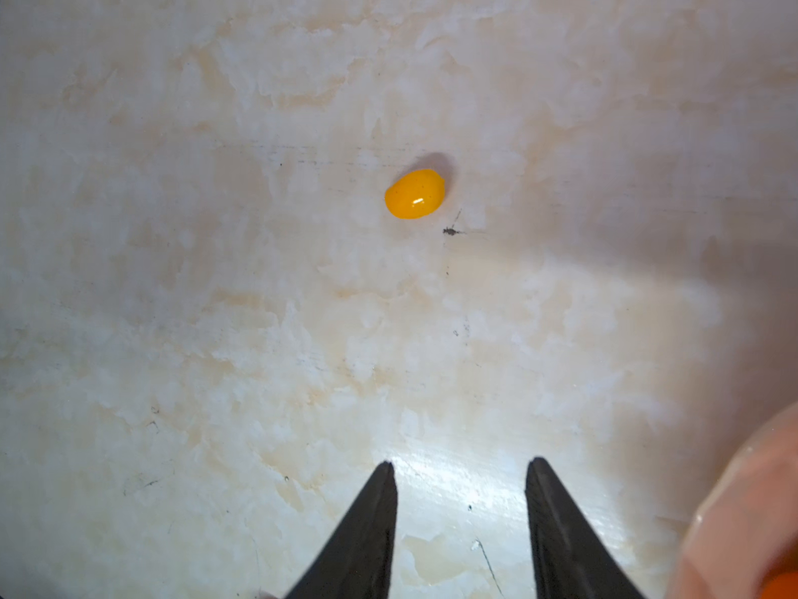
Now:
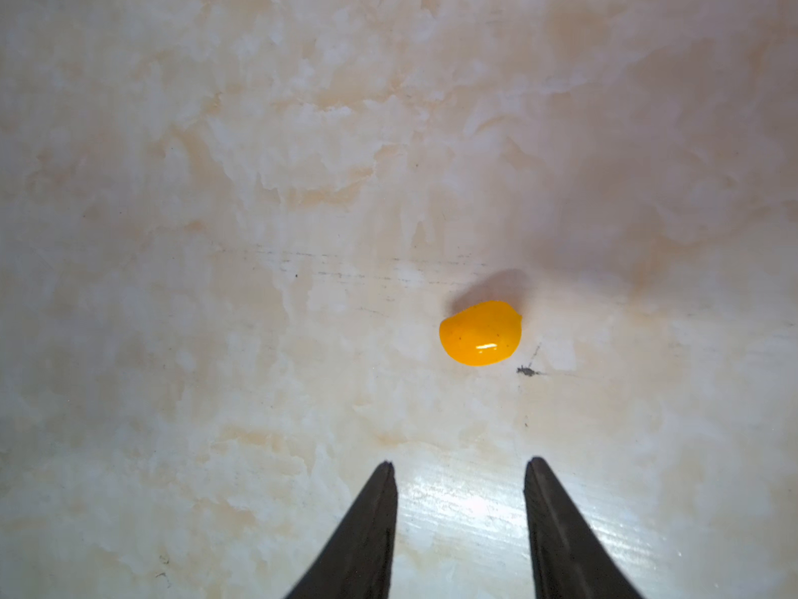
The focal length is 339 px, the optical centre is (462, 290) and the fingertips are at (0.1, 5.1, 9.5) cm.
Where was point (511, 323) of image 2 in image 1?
[437, 185]
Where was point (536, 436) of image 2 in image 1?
[454, 282]
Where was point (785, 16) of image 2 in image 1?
out of view
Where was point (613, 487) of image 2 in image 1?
[507, 315]
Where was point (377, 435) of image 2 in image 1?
[335, 290]
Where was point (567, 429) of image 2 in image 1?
[477, 274]
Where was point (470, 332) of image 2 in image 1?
[407, 191]
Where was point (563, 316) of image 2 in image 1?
[479, 187]
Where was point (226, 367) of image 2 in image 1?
[219, 242]
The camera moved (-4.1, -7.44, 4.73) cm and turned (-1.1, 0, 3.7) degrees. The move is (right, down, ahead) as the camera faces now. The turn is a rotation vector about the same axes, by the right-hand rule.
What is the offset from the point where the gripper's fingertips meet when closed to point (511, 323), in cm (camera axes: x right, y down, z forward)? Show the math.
Match in image 1: (437, 185)
Lens distortion: small
With the camera's turn undone = (437, 185) rotated by (1.1, 0, -3.7) degrees = (430, 180)
Parallax in y = 180 - 323 = -143 px
Pixels from centre = 180 - 290 = -110 px
Depth = (focal length · move down - pixels from centre · move ahead) / parallax = (339 · (-7.44) - (-110) · 4.73) / (-143) = (-2522.16 - (-520.3)) / (-143) = -2001.86 / (-143) = 14.0 cm
Right of the camera = (x - centre x) · depth / focal length = (511 - 462) · 14.0 / 339 = 2.0 cm
Down from the camera = (y - centre y) · depth / focal length = (323 - 290) · 14.0 / 339 = 1.4 cm
Offset = (right, down, depth) - fingertips = (2.0, 1.4, 14.0) - (0.1, 5.1, 9.5) = (1.9, -3.7, 4.5) cm
Would closing now pinch that exact spot? no
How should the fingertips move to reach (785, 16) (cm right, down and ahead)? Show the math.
Match in image 1: out of view, so can't triangulate
Depth ≈ 13.2 cm
Right of the camera ≈ 12.7 cm
Down from the camera ≈ -9.9 cm
Offset = (right, down, depth) - fingertips = (12.7, -9.9, 13.2) - (0.1, 5.1, 9.5) = (12.6, -15.0, 3.7) cm
Would closing now pinch that exact spot? no
